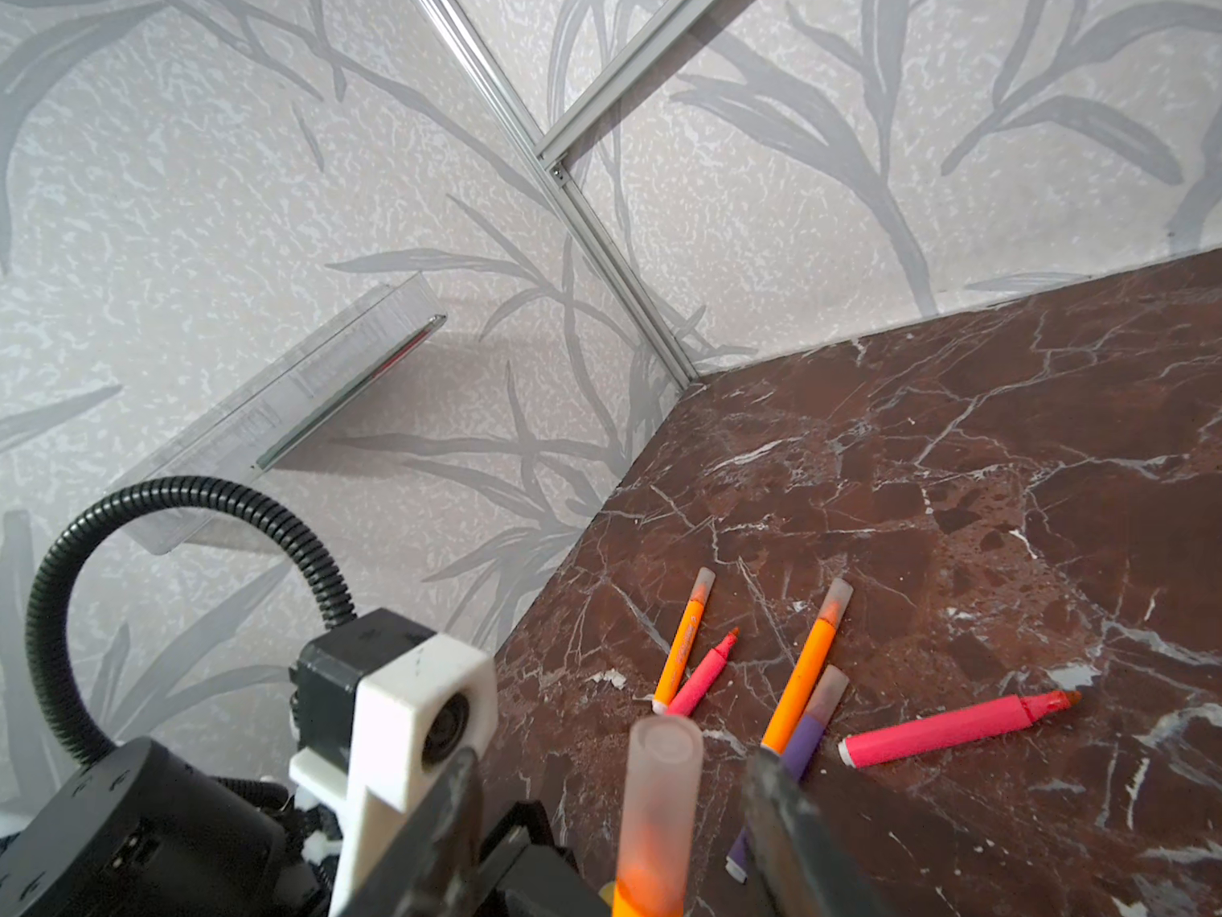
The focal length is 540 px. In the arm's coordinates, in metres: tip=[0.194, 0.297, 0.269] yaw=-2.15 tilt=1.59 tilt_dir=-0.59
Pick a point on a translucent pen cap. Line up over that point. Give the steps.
Translucent pen cap: pixel (665, 737)
Spot straight below the gripper: below the image
Offset right in the image ≈ 0.005 m
Offset up in the image ≈ 0.014 m
Image right, in the arm's axes = (cos(yaw), sin(yaw)) = (cos(-2.15), sin(-2.15)) = (-0.547, -0.837)
Image up, in the arm's axes = (-sin(yaw), cos(yaw)) = (0.837, -0.547)
Move = offset right × image right + offset up × image up = 0.005 × (-0.547, -0.837) + 0.014 × (0.837, -0.547) = (0.009, -0.012) m
Target = tip + move = (0.194, 0.297) + (0.009, -0.012) = (0.203, 0.285) m
Distance to move = √(0.009² + (-0.012)²) = 0.015 m
Already lined up (within 0.02 m)? 0.015 < 0.02, so yes
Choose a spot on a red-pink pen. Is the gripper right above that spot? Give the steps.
Red-pink pen: pixel (1008, 713)
Spot straight below the gripper: below the image
Offset right in the image ≈ 0.079 m
Offset up in the image ≈ 0.138 m
Image right, in the arm's axes = (cos(yaw), sin(yaw)) = (cos(-2.15), sin(-2.15)) = (-0.547, -0.837)
Image up, in the arm's axes = (-sin(yaw), cos(yaw)) = (0.837, -0.547)
Move = offset right × image right + offset up × image up = 0.079 × (-0.547, -0.837) + 0.138 × (0.837, -0.547) = (0.072, -0.142) m
Target = tip + move = (0.194, 0.297) + (0.072, -0.142) = (0.266, 0.155) m
Distance to move = √(0.072² + (-0.142)²) = 0.159 m
Lined up (within 0.02 m)? 0.159 ≥ 0.02, so no
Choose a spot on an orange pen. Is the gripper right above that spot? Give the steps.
Orange pen: pixel (815, 650)
Spot straight below the gripper: below the image
Offset right in the image ≈ 0.004 m
Offset up in the image ≈ 0.226 m
Image right, in the arm's axes = (cos(yaw), sin(yaw)) = (cos(-2.15), sin(-2.15)) = (-0.547, -0.837)
Image up, in the arm's axes = (-sin(yaw), cos(yaw)) = (0.837, -0.547)
Move = offset right × image right + offset up × image up = 0.004 × (-0.547, -0.837) + 0.226 × (0.837, -0.547) = (0.187, -0.127) m
Target = tip + move = (0.194, 0.297) + (0.187, -0.127) = (0.381, 0.170) m
Distance to move = √(0.187² + (-0.127)²) = 0.226 m
Lined up (within 0.02 m)? 0.226 ≥ 0.02, so no
